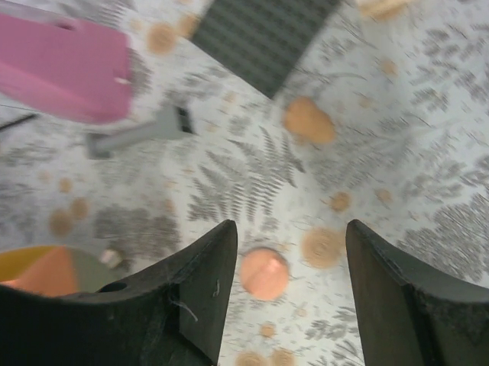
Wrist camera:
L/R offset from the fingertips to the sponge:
Right: 1.7 cm.
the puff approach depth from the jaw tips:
7.9 cm.
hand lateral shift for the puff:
Left: 3.1 cm.
